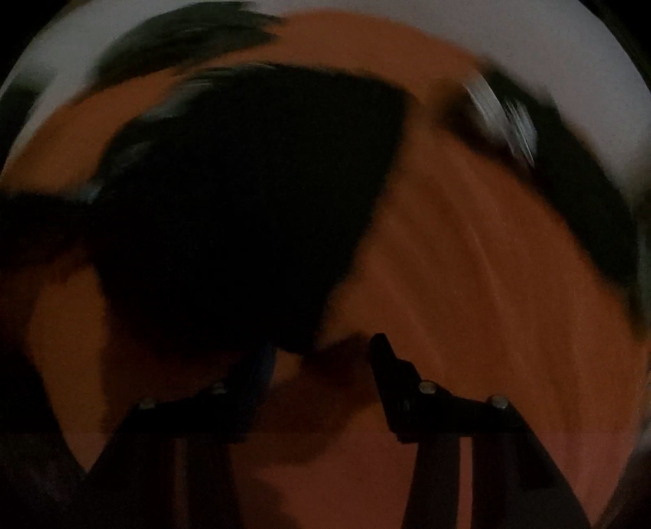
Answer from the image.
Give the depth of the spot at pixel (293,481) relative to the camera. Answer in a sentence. The spot at pixel (293,481) lies at roughly 13.2 centimetres from the camera.
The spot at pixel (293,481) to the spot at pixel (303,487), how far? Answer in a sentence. The estimated distance from the spot at pixel (303,487) to the spot at pixel (293,481) is 0.9 centimetres.
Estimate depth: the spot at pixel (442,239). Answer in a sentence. Along the camera's viewing axis, the spot at pixel (442,239) is 18.7 centimetres out.
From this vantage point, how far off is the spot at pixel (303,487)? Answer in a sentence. The distance between the lens and the spot at pixel (303,487) is 13.0 centimetres.
